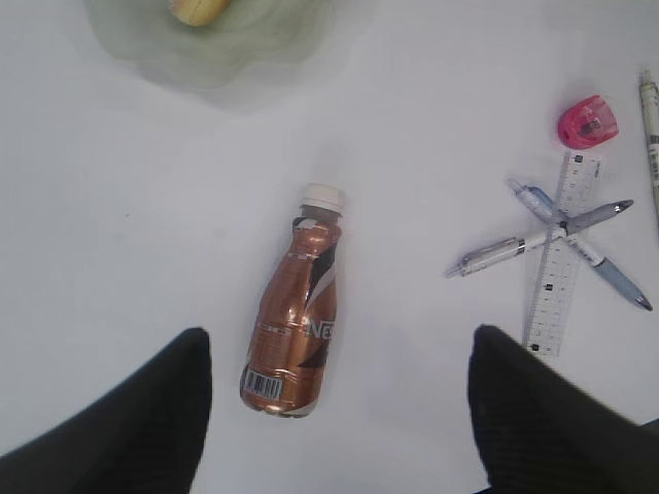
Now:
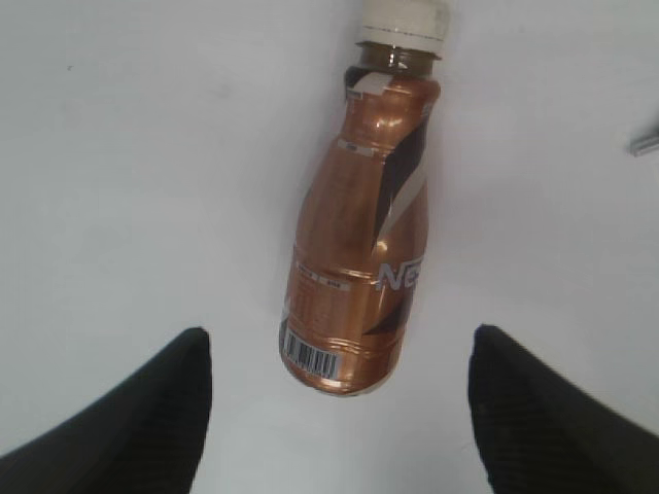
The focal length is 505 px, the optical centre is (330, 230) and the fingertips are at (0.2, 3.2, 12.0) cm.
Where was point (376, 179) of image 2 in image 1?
[308, 271]
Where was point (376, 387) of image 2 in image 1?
[304, 414]
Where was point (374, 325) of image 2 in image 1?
[303, 360]
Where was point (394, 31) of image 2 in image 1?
[319, 200]
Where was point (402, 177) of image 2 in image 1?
[322, 271]
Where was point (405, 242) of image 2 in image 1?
[323, 310]
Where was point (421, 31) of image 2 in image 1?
[332, 201]
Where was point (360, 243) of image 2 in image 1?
[298, 305]
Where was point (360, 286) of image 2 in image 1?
[297, 332]
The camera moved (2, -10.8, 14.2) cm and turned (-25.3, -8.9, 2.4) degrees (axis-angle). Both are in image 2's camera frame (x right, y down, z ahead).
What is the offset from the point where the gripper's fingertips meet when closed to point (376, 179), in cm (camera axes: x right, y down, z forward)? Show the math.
Match in image 1: (308, 271)
Lens distortion: small
With the camera's turn undone = (308, 271) rotated by (25.3, 8.9, -2.4) degrees = (386, 38)
Shift in y = 38 - 179 = -141 px
Pixels from centre = 38 - 230 = -192 px
Depth = (focal length * move down - pixels from centre * move ahead) / shift = (505 * (-10.8) - (-192) * 14.2) / (-141) = (-5454 - (-2726.4)) / (-141) = -2727.6 / (-141) = 19.3 cm
Right of the camera = (x - centre x) * depth / focal length = (376 - 330) * 19.3 / 505 = 1.8 cm
Down from the camera = (y - centre y) * depth / focal length = (179 - 230) * 19.3 / 505 = -1.9 cm
From the fingertips = (right, down, depth) - fingertips = (1.8, -1.9, 19.3) - (0.2, 3.2, 12.0) = (1.6, -5.1, 7.3) cm
Would the fingertips close on that exact spot? no
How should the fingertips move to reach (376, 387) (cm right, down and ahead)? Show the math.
Match in image 1: (304, 414)
Lens distortion: small
With the camera's turn undone = (304, 414) rotated by (25.3, 8.9, -2.4) degrees = (386, 183)
Shift in y = 183 - 387 = -204 px
Pixels from centre = 183 - 230 = -47 px
Depth = (focal length * move down - pixels from centre * move ahead) / shift = (505 * (-10.8) - (-47) * 14.2) / (-204) = (-5454 - (-667.4)) / (-204) = -4786.6 / (-204) = 23.5 cm
Right of the camera = (x - centre x) * depth / focal length = (376 - 330) * 23.5 / 505 = 2.1 cm
Down from the camera = (y - centre y) * depth / focal length = (387 - 230) * 23.5 / 505 = 7.3 cm
From the fingertips = (right, down, depth) - fingertips = (2.1, 7.3, 23.5) - (0.2, 3.2, 12.0) = (1.9, 4.1, 11.5) cm
Would the fingertips close on that exact spot? no
